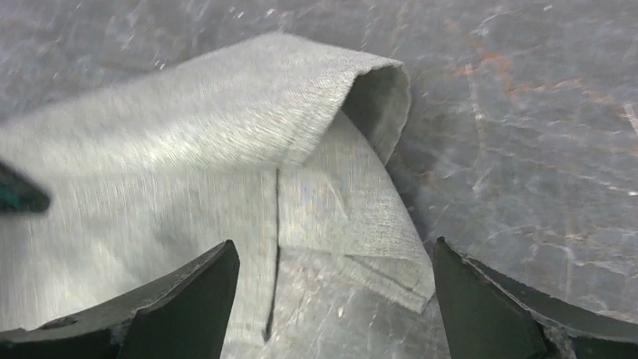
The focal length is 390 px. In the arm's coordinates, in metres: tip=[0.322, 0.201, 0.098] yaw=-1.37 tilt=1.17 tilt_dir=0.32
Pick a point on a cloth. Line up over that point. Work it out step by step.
Cloth: pixel (232, 149)
Going straight down, the gripper lands at: (376, 271)
Gap right in the image ≈ -0.046 m
Gap up in the image ≈ 0.045 m
Image right, in the arm's axes = (cos(yaw), sin(yaw)) = (cos(-1.37), sin(-1.37)) = (0.199, -0.980)
Image up, in the arm's axes = (-sin(yaw), cos(yaw)) = (0.980, 0.199)
Move = gap right × image right + gap up × image up = -0.046 × (0.199, -0.980) + 0.045 × (0.980, 0.199) = (0.035, 0.054) m
Target = tip + move = (0.322, 0.201) + (0.035, 0.054) = (0.357, 0.255) m
Length of the move = √(0.035² + 0.054²) = 0.064 m
Lined up before the move (within 0.02 m)? 0.064 ≥ 0.02, so no
